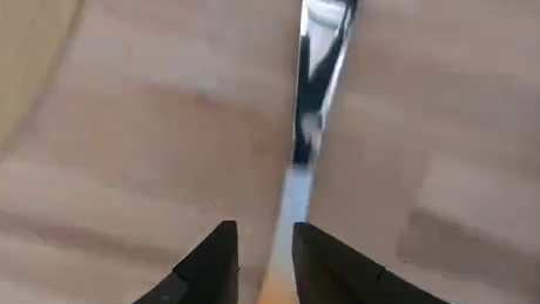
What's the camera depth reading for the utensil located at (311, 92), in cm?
14.0 centimeters
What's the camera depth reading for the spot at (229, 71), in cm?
13.8 centimeters
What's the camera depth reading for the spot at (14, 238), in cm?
15.4 centimeters
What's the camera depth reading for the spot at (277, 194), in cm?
15.0 centimeters
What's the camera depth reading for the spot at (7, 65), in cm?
13.6 centimeters
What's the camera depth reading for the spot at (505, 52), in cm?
13.7 centimeters
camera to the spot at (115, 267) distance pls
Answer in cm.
15.8 centimeters
